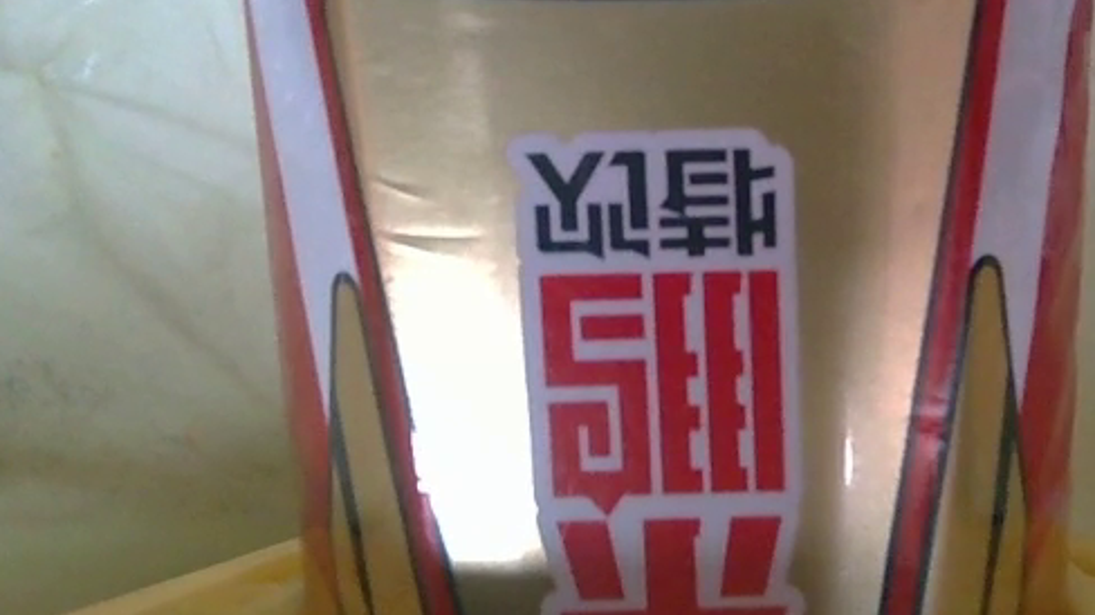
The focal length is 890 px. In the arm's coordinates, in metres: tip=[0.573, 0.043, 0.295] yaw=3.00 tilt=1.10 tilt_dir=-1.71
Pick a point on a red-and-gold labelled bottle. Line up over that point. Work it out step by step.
Red-and-gold labelled bottle: pixel (669, 263)
Spot straight below the gripper: (687, 574)
Error right in the picture ~ 0.000 m
Error up in the picture ~ 0.004 m
Picture right, in the arm's axes = (cos(yaw), sin(yaw)) = (cos(3.00), sin(3.00)) = (-0.990, 0.141)
Picture up, in the arm's axes = (-sin(yaw), cos(yaw)) = (-0.141, -0.990)
Move = error right * picture right + error up * picture up = 0.000 * (-0.990, 0.141) + 0.004 * (-0.141, -0.990) = (-0.001, -0.004) m
New position = tip + move = (0.573, 0.043) + (-0.001, -0.004) = (0.572, 0.039) m
Distance to move = sqrt((-0.001)**2 + (-0.004)**2) = 0.004 m
Lined up already (within 0.02 m)? 0.004 < 0.02, so yes
